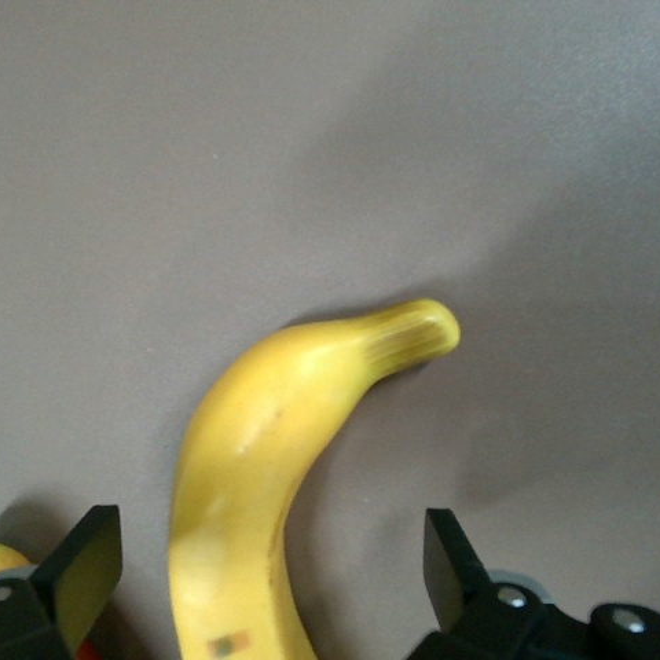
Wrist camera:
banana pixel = [259, 466]
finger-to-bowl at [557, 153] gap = not in the image
